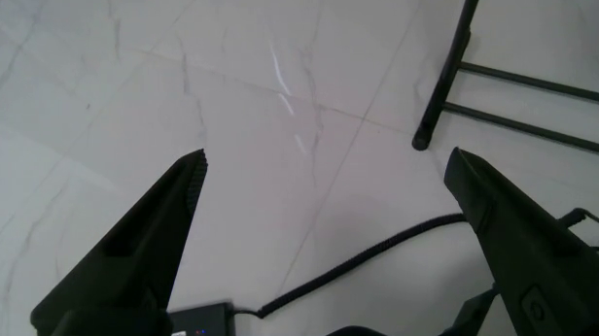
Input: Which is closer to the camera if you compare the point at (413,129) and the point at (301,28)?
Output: The point at (413,129).
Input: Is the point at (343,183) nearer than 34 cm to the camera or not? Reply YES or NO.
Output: NO.
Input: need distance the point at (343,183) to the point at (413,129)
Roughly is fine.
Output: 23 cm.
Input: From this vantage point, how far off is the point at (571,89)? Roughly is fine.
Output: 76 cm.
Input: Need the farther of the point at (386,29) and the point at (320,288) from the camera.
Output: The point at (386,29).
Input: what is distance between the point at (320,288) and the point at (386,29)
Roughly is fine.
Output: 77 cm.
